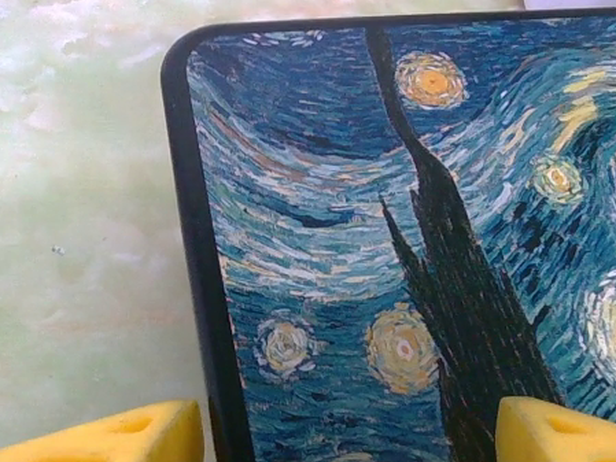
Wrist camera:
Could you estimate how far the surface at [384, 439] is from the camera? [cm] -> 8.7 cm.
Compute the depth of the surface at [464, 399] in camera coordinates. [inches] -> 3.6 in.
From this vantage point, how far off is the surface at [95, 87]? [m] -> 0.209 m.
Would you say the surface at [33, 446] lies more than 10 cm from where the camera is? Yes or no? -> No.
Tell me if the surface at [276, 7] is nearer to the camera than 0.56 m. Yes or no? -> Yes.
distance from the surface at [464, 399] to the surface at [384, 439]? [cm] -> 1.6 cm.
